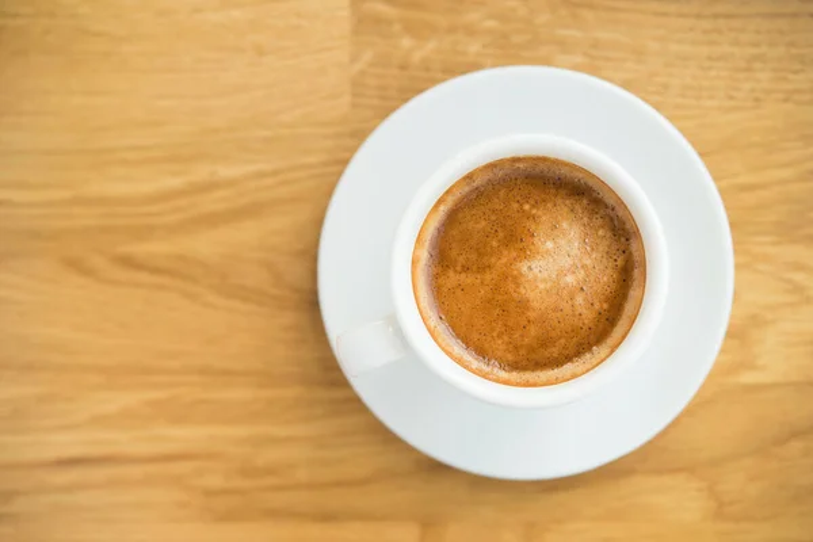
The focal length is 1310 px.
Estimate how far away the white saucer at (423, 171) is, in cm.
45.5
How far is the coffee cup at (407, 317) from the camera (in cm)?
42.8
